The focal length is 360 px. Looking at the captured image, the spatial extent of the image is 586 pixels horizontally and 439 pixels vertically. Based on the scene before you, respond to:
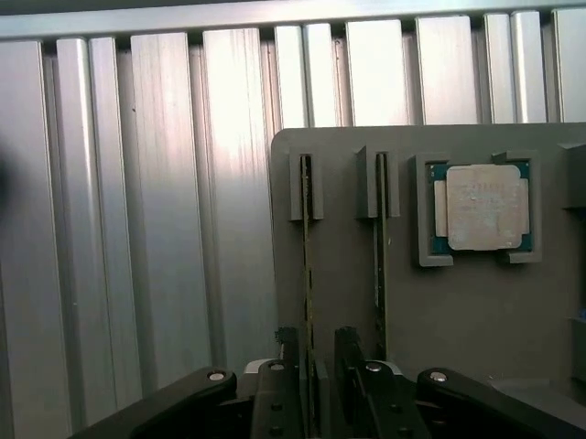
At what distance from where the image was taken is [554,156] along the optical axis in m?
0.20

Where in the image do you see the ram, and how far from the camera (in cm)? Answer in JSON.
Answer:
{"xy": [306, 264], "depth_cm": 17.6}

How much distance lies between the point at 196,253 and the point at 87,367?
0.09m

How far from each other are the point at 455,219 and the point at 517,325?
72 mm

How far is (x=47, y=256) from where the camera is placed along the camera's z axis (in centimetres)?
19.4

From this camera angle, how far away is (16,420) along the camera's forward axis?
0.19 metres

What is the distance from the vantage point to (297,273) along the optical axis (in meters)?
0.19

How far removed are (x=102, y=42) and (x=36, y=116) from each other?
0.05 metres

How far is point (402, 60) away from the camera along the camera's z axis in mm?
200

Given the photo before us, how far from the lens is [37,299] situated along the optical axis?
0.636 feet

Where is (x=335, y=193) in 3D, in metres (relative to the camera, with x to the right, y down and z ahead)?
(0.023, -0.016, 0.191)

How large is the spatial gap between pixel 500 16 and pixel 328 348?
8.21 inches

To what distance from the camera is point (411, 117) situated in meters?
0.20

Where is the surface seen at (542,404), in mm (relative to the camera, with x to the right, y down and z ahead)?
(122, 88, 174)

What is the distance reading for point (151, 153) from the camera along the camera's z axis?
0.20 meters
